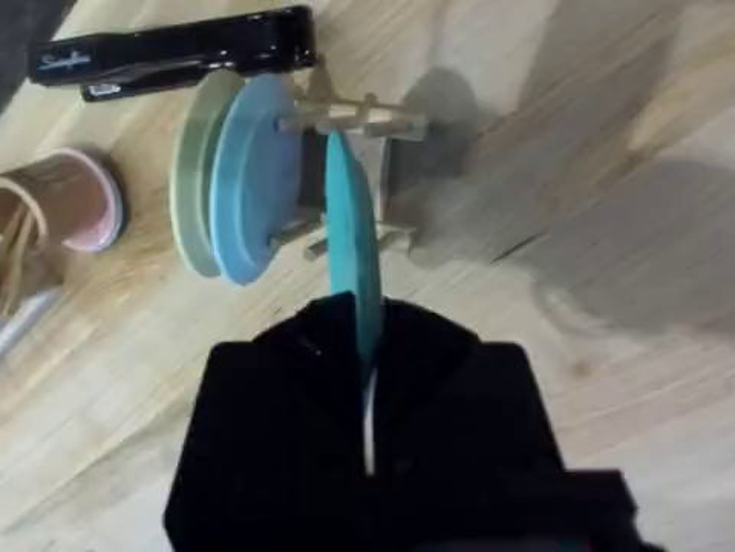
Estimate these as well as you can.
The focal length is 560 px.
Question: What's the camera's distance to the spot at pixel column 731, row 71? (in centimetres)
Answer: 27.3 centimetres

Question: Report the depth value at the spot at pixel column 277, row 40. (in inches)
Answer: 12.7 inches

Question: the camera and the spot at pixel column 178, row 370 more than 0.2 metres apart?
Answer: Yes

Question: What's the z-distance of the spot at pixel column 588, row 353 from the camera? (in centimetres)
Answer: 33.9 centimetres

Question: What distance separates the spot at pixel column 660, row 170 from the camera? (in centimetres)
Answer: 29.6 centimetres

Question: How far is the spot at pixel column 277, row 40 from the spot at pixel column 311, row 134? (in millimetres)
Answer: 60 millimetres

